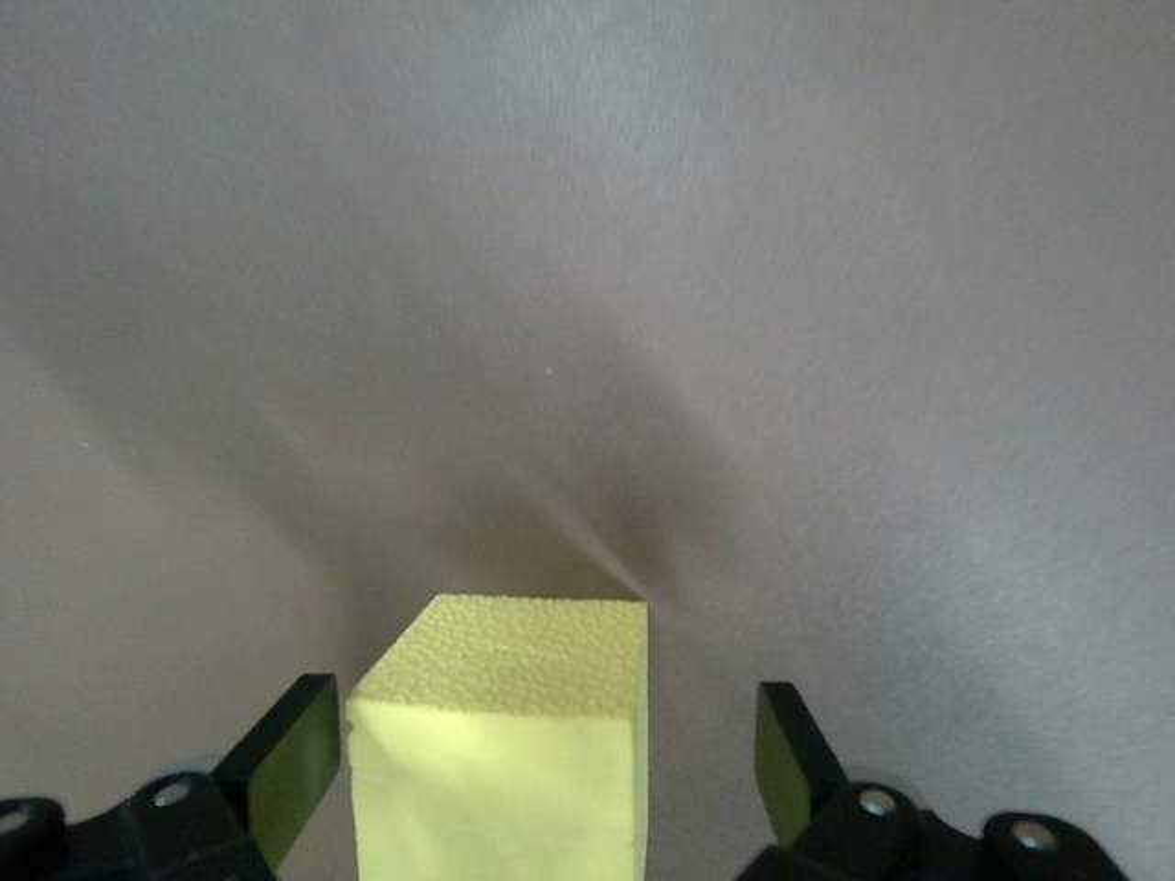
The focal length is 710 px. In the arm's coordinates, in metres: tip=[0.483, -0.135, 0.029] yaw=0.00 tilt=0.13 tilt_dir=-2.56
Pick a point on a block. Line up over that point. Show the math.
Block: pixel (503, 735)
Going straight down, the gripper lands at: (548, 717)
Offset right in the picture ≈ -0.005 m
Offset up in the picture ≈ 0.009 m (measured parallel to the ground, though from here the point appears below the landing spot)
Picture right, in the arm's axes = (cos(yaw), sin(yaw)) = (cos(0.00), sin(0.00)) = (1.000, 0.000)
Picture up, in the arm's axes = (-sin(yaw), cos(yaw)) = (0.000, 1.000)
Move = offset right * picture right + offset up * picture up = -0.005 * (1.000, 0.000) + 0.009 * (0.000, 1.000) = (-0.005, 0.009) m
Goal = tip + move = (0.483, -0.135) + (-0.005, 0.009) = (0.478, -0.126) m
Distance to move = sqrt((-0.005)^2 + 0.009^2) = 0.010 m
Lined up before moving (within 0.02 m)? 0.010 < 0.02, so yes
